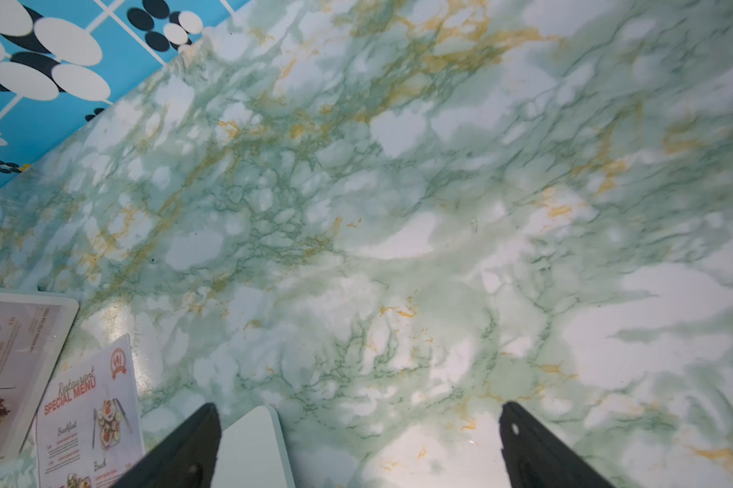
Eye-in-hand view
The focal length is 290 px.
**How far is the menu seen at column 89, row 434 from the end effector fingertips?**
40.5 centimeters in a straight line.

